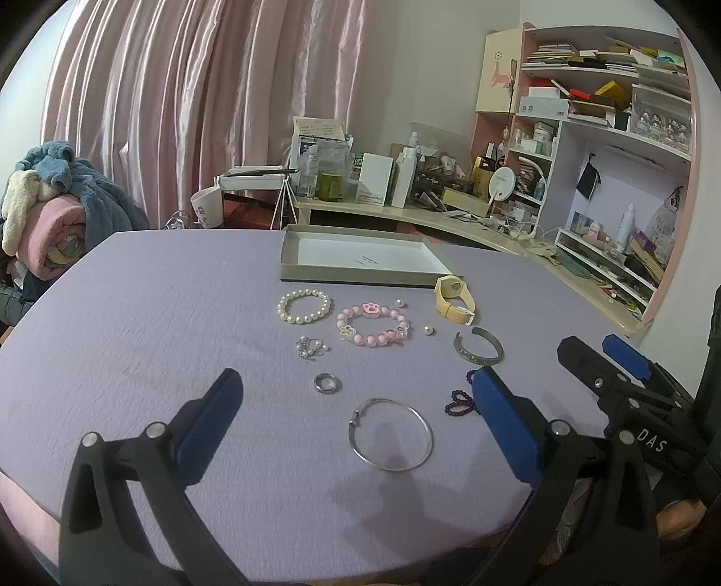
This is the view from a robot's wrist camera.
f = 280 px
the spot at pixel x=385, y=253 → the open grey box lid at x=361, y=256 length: 6.0 cm
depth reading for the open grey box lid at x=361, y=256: 50.4 cm
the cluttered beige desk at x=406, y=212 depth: 97.8 cm
